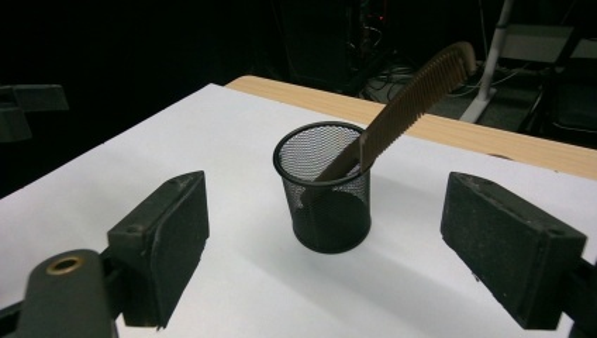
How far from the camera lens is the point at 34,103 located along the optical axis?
288 millimetres

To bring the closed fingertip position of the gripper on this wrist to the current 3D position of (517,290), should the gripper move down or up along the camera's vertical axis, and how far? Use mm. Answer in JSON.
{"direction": "down", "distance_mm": 19}

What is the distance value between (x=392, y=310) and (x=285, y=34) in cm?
153.8

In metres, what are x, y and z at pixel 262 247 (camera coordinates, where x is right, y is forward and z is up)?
(-0.036, 0.319, -0.081)

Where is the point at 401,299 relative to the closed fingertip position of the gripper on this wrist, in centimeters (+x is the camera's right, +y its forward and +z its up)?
(8.0, 14.7, -10.3)

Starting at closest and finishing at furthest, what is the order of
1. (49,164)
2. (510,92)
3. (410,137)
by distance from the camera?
(410,137)
(49,164)
(510,92)

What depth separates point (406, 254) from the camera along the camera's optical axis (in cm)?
29.0

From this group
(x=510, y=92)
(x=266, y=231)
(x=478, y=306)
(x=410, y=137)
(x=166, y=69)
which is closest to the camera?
(x=478, y=306)

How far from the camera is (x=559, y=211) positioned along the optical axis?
0.980 ft

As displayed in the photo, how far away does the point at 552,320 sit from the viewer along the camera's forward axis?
0.066 m

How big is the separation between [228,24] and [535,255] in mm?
1650

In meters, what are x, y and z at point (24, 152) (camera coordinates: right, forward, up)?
(-0.920, 1.023, 0.056)

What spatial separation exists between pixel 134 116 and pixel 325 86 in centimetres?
101.0

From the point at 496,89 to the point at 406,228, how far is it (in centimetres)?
166.2

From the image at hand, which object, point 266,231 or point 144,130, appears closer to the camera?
point 266,231

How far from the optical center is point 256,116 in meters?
0.521

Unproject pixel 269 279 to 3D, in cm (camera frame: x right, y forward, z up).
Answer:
(-2.6, 29.1, -10.5)

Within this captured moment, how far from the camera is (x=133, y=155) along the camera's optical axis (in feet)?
1.570

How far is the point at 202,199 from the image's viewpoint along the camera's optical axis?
90 millimetres

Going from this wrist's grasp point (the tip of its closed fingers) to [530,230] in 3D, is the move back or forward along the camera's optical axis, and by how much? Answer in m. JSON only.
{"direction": "back", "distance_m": 0.048}

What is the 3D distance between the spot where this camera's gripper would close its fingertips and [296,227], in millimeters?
198

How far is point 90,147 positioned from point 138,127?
83.6 cm

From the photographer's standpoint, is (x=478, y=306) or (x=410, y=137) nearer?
(x=478, y=306)

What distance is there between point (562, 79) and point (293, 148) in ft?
3.169

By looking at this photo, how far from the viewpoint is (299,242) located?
0.317 metres

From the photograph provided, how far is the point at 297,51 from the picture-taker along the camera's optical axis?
166.5 cm

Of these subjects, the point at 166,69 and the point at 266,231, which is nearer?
the point at 266,231
